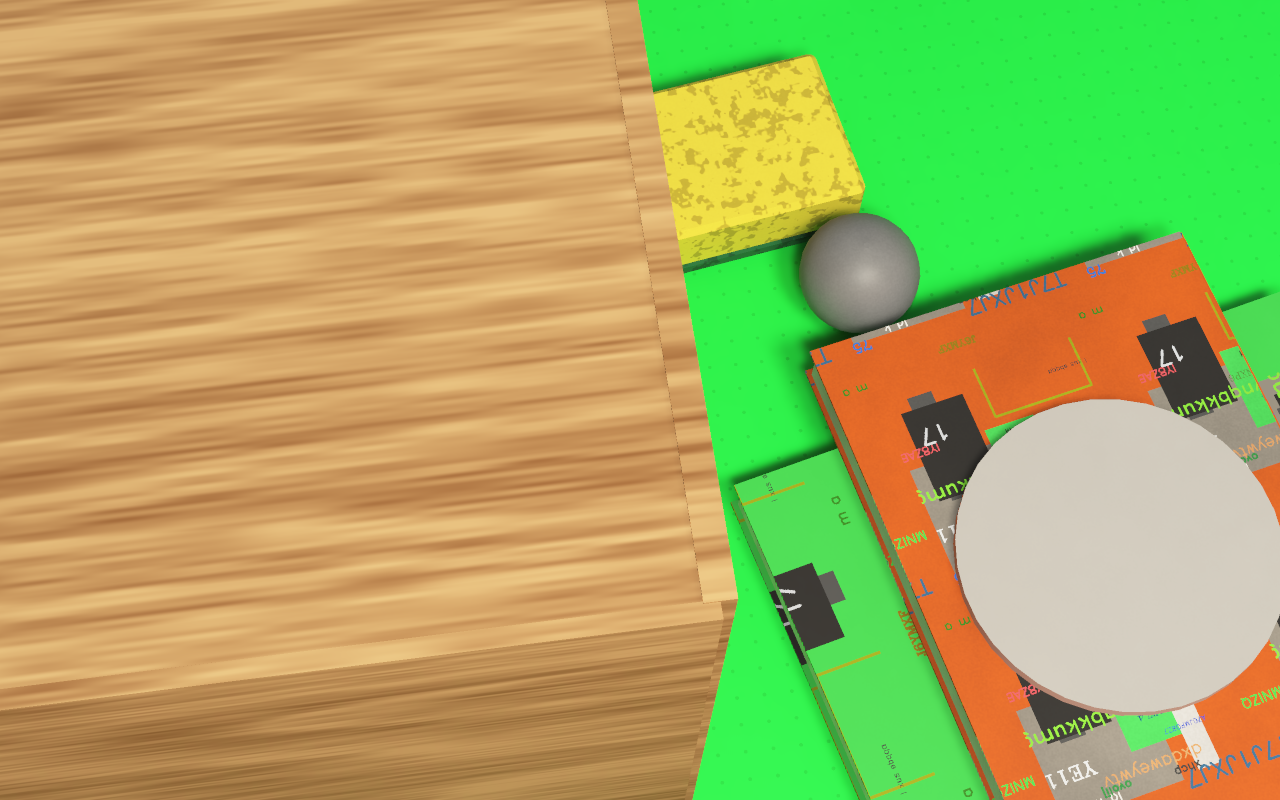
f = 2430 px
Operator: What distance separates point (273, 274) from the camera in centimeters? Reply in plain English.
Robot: Along the camera's viewing axis, point (273, 274) is 47.8cm out.
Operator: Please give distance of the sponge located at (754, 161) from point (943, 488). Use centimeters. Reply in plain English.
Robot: The estimated distance from point (943, 488) to the sponge located at (754, 161) is 13.0cm.
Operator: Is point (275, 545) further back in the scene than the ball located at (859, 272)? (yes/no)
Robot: No
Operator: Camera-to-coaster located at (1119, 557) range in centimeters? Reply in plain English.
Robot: The depth of the coaster located at (1119, 557) is 74.8cm.
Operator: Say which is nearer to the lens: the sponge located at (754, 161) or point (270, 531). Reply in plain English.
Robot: Looking at the sponge located at (754, 161) and point (270, 531), what sits nearer the lens is point (270, 531).
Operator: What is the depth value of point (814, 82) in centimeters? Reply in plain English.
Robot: Seen from the camera, point (814, 82) lies at a depth of 82.0cm.
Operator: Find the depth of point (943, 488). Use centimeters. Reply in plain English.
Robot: The z-distance from the camera to point (943, 488) is 75.9cm.
